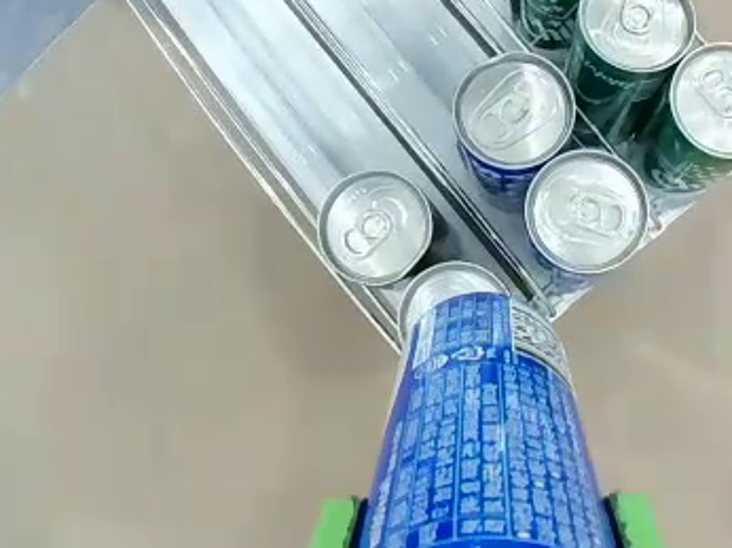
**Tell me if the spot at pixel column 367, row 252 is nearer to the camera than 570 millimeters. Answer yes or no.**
Yes

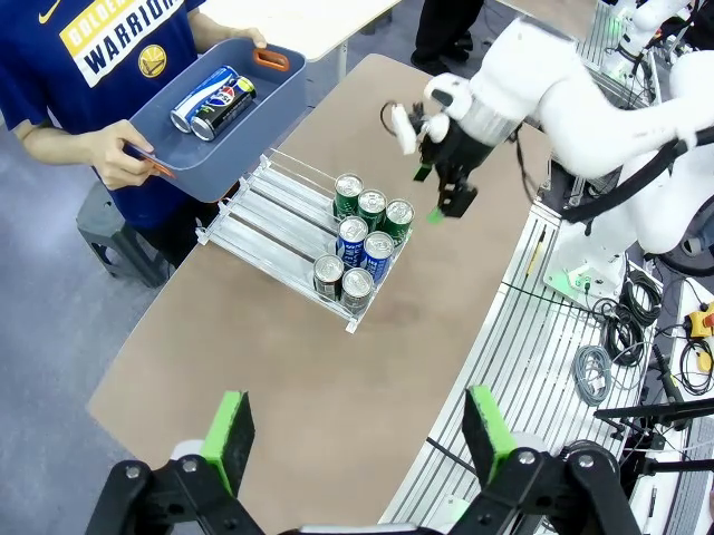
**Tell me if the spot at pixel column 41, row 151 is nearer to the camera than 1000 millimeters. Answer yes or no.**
Yes

